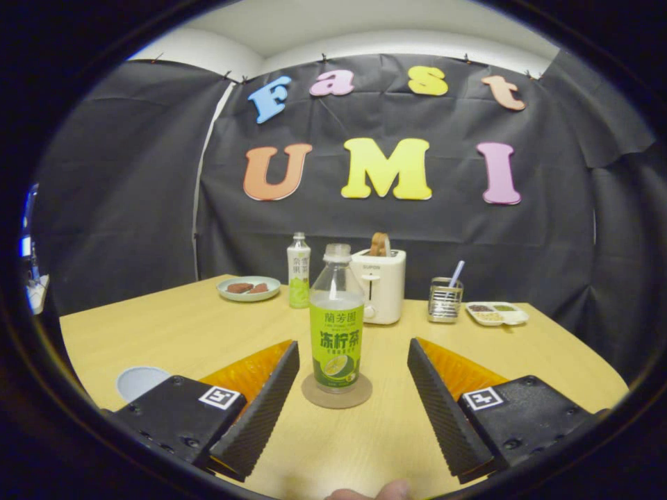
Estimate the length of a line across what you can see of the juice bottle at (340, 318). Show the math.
True size ≈ 5.3 cm
Endpoints: (310, 318), (362, 318)
Size in pixels = 362 - 310 = 52 px
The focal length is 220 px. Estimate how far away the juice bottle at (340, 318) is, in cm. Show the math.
Depth = focal length · true size / size in pixels = 220 · 5.3 / 52 = 22.4 cm
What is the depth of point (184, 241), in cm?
89.1
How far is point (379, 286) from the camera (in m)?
0.435
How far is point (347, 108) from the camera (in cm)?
76.7
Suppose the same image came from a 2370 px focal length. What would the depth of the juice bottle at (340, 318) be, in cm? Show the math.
Depth = focal length · true size / size in pixels = 2370 · 5.3 / 52 = 241.6 cm
